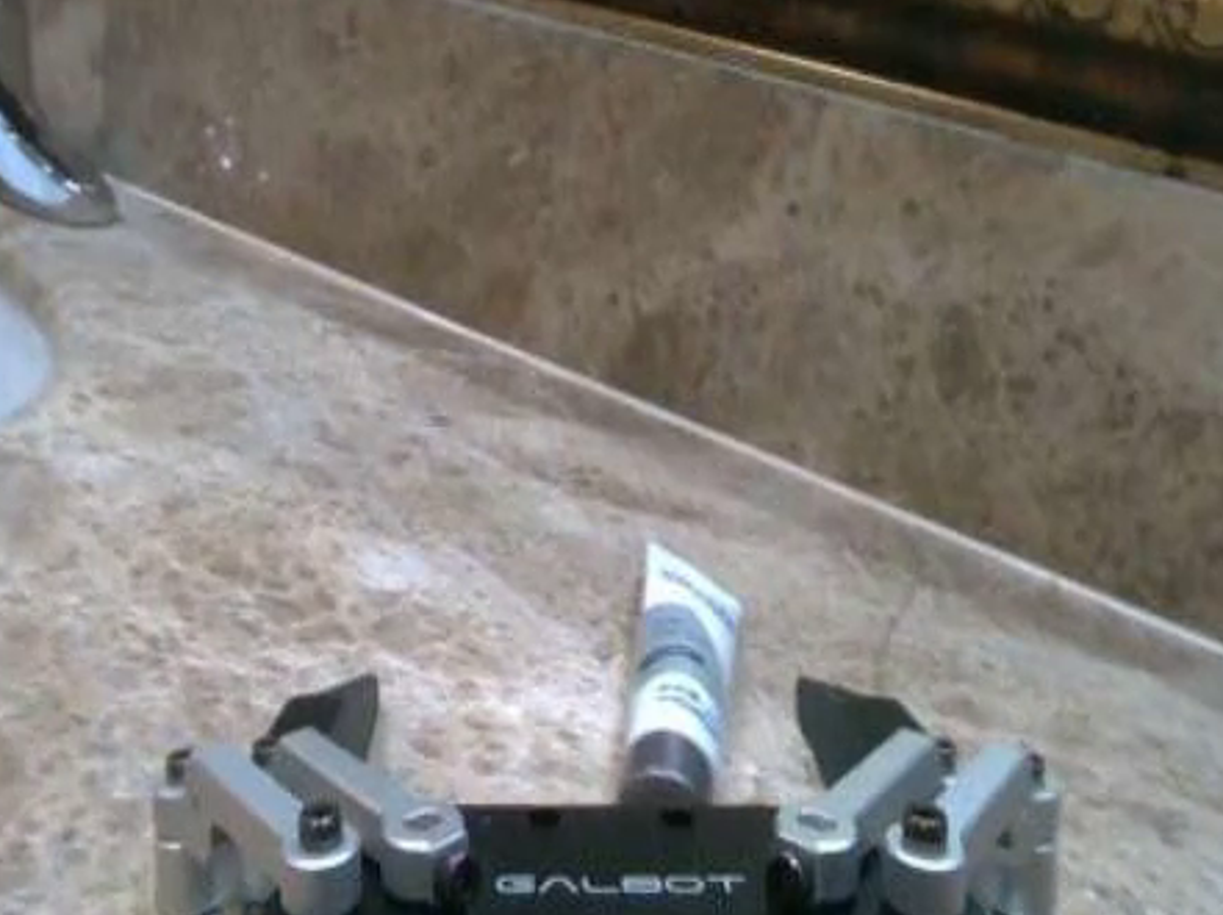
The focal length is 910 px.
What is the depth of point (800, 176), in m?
0.383
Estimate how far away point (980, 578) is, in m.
0.348
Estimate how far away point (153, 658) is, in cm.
22.1
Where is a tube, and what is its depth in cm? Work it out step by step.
Position in the image: (680, 658)
Opposite edges: (632, 669), (734, 681)
Size in pixels = sqrt((734 - 632)^2 + (681 - 669)^2) = 103 px
Physical size ≈ 2.7 cm
Distance = focal length * physical size / size in pixels = 910 * 2.7 / 103 = 23.9 cm
